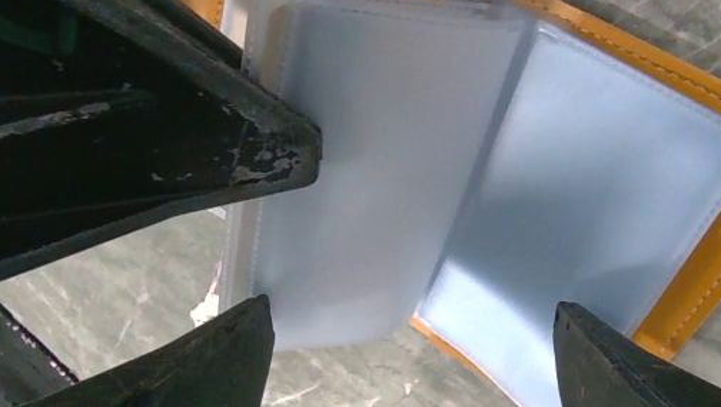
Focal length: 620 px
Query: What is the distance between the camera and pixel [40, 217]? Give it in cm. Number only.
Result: 11.0
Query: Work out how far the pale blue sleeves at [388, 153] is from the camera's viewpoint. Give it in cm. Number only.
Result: 13.7
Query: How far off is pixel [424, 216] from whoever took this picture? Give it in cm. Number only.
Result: 15.3
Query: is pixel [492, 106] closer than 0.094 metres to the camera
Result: No
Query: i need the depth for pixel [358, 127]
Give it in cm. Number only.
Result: 13.1
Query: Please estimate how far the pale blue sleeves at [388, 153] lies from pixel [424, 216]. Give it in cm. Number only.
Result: 2.3
